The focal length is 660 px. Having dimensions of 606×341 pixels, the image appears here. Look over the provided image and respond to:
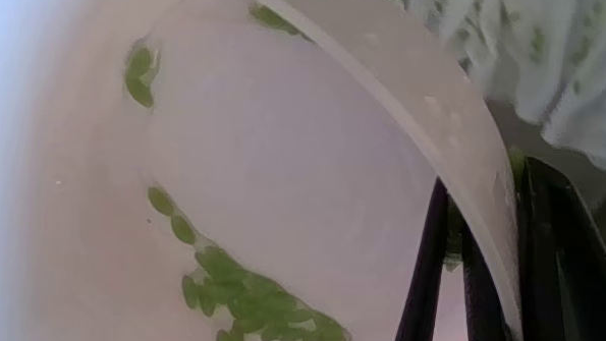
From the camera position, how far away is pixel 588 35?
0.38m

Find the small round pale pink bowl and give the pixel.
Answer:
[92,176]

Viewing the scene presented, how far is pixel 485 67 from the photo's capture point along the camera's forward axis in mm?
420

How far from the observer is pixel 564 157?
423 mm

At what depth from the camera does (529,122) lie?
1.382 feet

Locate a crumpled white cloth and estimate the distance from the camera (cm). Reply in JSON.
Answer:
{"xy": [592, 1], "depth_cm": 36.8}
